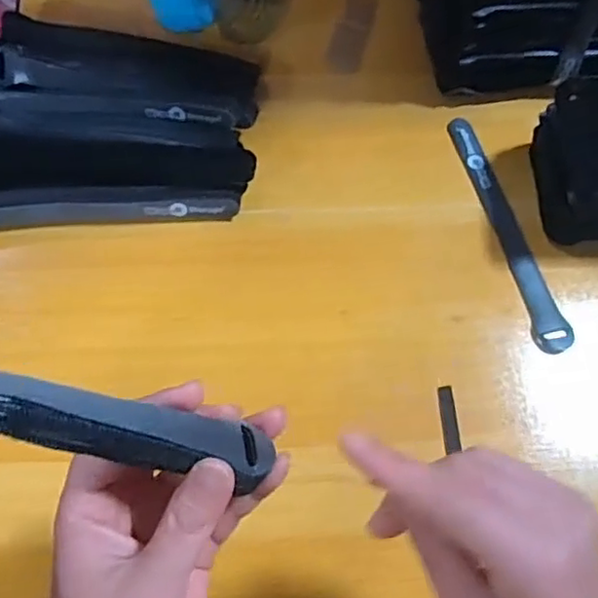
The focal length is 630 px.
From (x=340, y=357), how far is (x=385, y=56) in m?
0.291

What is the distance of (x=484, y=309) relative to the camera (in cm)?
44.7

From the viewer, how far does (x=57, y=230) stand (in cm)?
44.6

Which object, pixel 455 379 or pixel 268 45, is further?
pixel 268 45

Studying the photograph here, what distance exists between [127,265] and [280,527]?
20.8 cm

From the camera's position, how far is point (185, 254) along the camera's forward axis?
453mm

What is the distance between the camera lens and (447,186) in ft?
1.602

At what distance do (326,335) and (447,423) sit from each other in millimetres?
98

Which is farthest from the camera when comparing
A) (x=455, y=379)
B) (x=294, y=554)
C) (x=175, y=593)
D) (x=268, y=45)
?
(x=268, y=45)

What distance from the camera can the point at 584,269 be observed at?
0.471 metres

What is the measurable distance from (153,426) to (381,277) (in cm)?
25.9

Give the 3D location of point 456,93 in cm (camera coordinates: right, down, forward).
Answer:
(13.1, -17.2, 52.0)

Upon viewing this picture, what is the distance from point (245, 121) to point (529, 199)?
229mm

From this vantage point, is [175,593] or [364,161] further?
[364,161]

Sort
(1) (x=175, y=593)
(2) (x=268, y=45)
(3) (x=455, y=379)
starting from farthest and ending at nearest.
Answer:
(2) (x=268, y=45) → (3) (x=455, y=379) → (1) (x=175, y=593)

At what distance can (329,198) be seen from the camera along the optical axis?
0.480 metres

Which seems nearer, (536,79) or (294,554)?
(294,554)

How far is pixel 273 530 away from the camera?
15.43 inches

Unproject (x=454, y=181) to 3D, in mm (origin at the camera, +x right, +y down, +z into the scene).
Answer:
(121, -92, 490)

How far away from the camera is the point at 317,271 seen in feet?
1.490

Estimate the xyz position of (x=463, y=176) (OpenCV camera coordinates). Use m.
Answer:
(0.129, -0.097, 0.493)

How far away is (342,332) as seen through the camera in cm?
44.0

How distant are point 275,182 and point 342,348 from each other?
0.141 m
